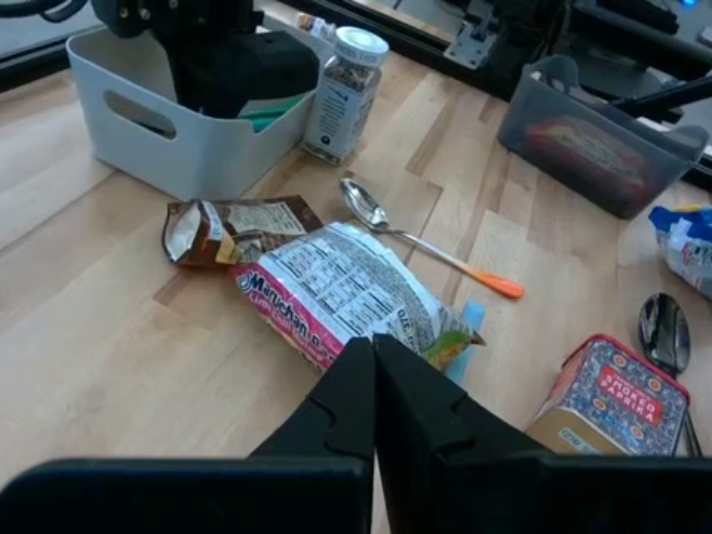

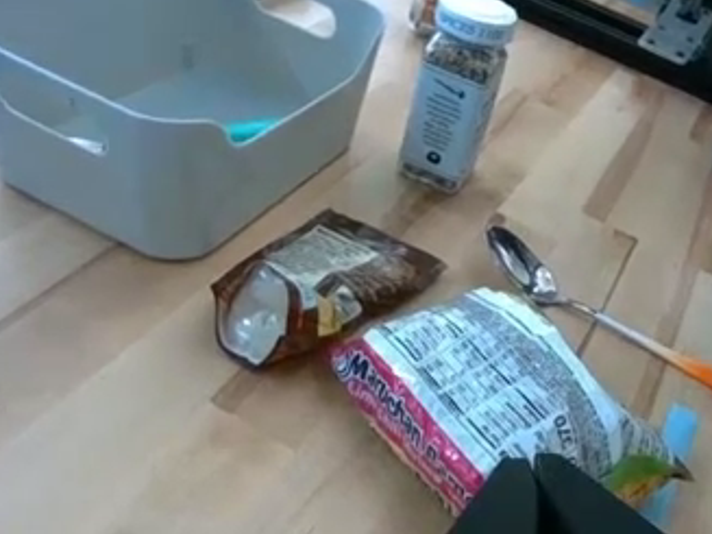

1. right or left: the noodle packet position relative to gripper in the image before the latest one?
Left.
